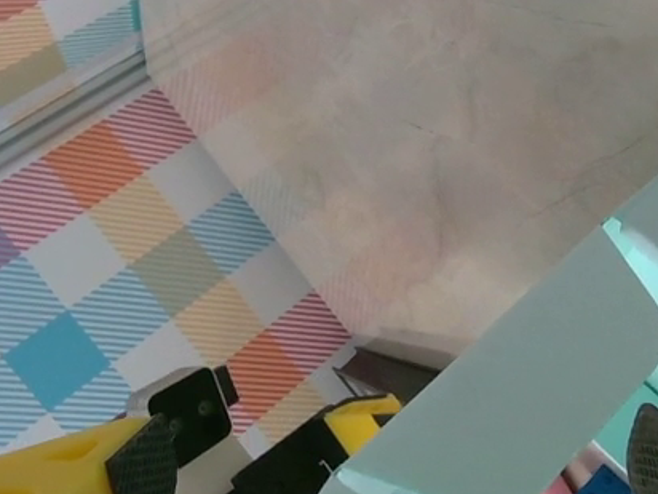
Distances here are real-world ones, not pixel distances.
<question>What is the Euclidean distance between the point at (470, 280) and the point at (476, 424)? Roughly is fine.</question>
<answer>10 inches</answer>
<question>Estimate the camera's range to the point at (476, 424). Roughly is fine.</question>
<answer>6 inches</answer>
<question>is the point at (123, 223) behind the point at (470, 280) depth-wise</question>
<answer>Yes</answer>
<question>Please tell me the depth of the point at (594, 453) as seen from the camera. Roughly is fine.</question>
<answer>16 inches</answer>
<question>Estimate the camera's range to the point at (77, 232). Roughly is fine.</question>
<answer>32 inches</answer>
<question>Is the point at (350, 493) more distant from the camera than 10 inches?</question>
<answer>No</answer>
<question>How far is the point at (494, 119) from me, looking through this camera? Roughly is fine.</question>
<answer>10 inches</answer>
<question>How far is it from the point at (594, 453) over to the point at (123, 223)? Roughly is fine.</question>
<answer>25 inches</answer>
